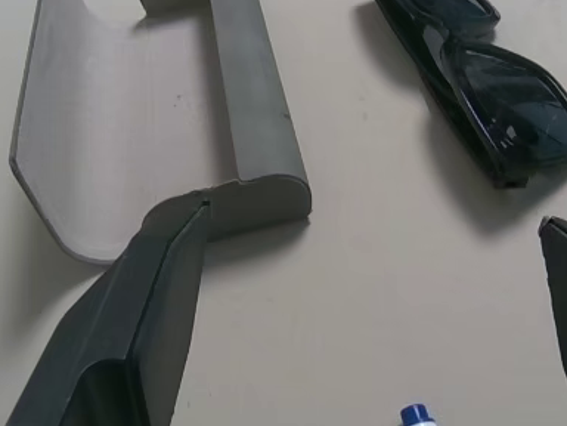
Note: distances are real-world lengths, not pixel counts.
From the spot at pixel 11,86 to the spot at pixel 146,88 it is 7.0 cm.
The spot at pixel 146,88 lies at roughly 27.2 cm from the camera.
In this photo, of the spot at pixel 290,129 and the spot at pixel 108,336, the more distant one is the spot at pixel 290,129.
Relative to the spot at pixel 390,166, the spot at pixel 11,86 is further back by 6.9 cm.
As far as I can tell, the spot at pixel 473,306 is 17.9 cm from the camera.
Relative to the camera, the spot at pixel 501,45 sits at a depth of 25.1 cm.
